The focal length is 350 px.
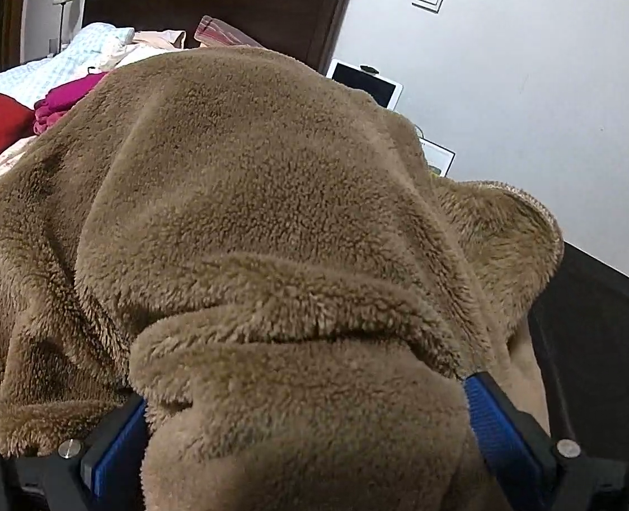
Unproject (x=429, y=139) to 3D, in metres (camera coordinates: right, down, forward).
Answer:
(0.359, -0.370, 1.003)

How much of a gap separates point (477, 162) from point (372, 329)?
3.466 feet

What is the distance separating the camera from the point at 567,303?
326 millimetres

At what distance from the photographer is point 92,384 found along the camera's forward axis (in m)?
0.092

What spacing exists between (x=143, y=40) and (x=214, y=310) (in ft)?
5.161

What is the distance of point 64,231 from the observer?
0.329ft

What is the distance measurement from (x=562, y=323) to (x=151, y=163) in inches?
14.79

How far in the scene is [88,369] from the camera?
91 millimetres

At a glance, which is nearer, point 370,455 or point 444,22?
point 370,455

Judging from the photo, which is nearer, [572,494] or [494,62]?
[572,494]

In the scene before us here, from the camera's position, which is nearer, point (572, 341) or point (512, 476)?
point (512, 476)

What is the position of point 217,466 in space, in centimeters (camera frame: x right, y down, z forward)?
(-2.0, 4.3, 5.9)

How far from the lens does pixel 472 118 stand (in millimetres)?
907

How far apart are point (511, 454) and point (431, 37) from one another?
42.94 inches

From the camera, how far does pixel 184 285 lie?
0.078 meters

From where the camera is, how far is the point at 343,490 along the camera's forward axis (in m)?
0.059

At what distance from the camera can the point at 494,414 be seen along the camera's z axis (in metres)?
0.077

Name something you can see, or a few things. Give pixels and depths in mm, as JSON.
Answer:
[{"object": "brown fleece garment", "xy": [271, 231], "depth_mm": 88}]
